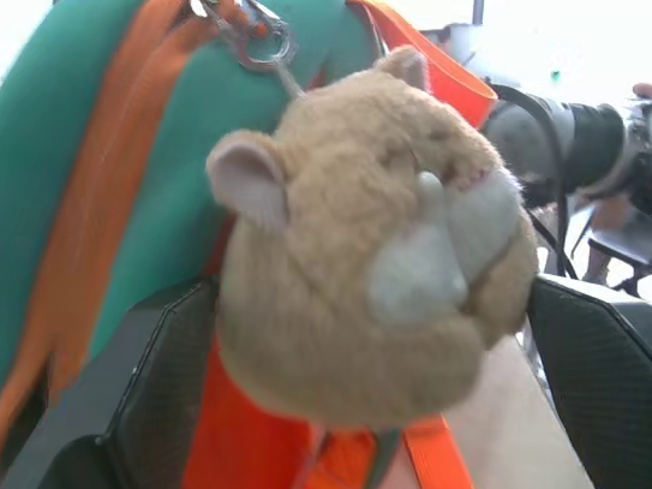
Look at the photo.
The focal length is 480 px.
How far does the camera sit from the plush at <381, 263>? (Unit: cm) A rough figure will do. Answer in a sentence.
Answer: The distance from the camera to the plush at <381, 263> is 8 cm.
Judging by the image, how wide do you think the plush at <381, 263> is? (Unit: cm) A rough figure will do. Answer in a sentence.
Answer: Edge to edge, the plush at <381, 263> spans 7 cm.
